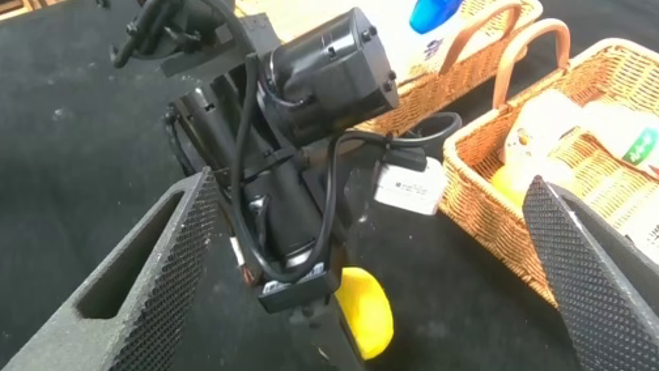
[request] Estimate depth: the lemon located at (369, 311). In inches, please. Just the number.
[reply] 11.7
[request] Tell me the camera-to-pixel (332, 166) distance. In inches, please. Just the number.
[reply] 9.2
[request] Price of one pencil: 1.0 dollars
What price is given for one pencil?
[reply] The price given for one pencil is 1.0 dollars.
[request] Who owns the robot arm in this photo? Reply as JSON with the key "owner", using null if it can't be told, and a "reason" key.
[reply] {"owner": null, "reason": "The photo doesn't show who owns the robot arm."}
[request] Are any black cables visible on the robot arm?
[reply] Yes, there are.
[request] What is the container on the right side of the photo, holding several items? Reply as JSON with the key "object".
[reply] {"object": "wicker basket"}
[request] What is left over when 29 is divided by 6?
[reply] The remainder is 5.
